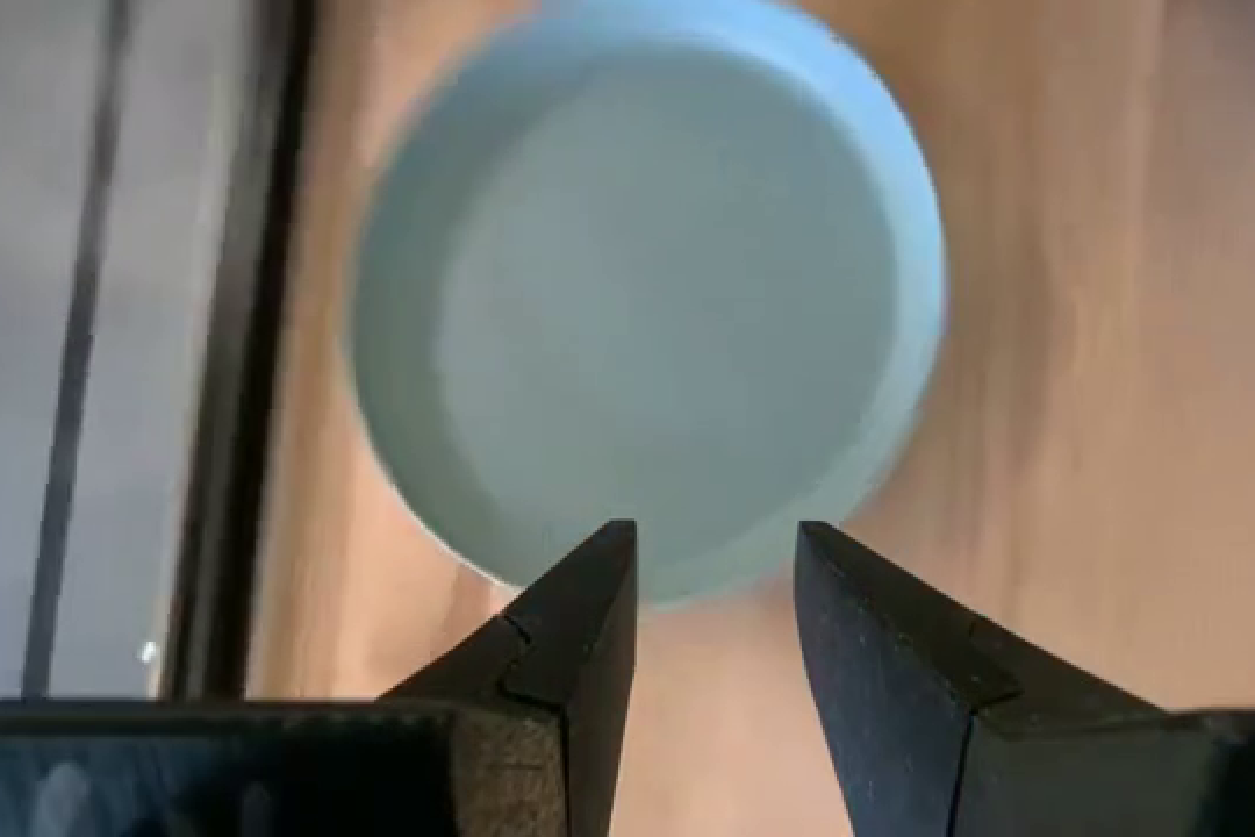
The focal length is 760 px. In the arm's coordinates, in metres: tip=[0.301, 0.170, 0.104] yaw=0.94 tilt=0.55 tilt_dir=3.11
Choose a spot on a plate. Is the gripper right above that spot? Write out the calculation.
Plate: at (642, 280)
Going straight down, the gripper lands at: (827, 528)
Offset right in the image ~ -0.055 m
Offset up in the image ~ 0.077 m
Image right, in the arm's axes = (cos(yaw), sin(yaw)) = (cos(0.94), sin(0.94)) = (0.590, 0.808)
Image up, in the arm's axes = (-sin(yaw), cos(yaw)) = (-0.808, 0.590)
Move = offset right * image right + offset up * image up = -0.055 * (0.590, 0.808) + 0.077 * (-0.808, 0.590) = (-0.095, 0.001) m
Target = tip + move = (0.301, 0.170) + (-0.095, 0.001) = (0.206, 0.171) m
Length of the move = sqrt((-0.095)**2 + 0.001**2) = 0.095 m
Lined up (within 0.02 m)? 0.095 >= 0.02, so no
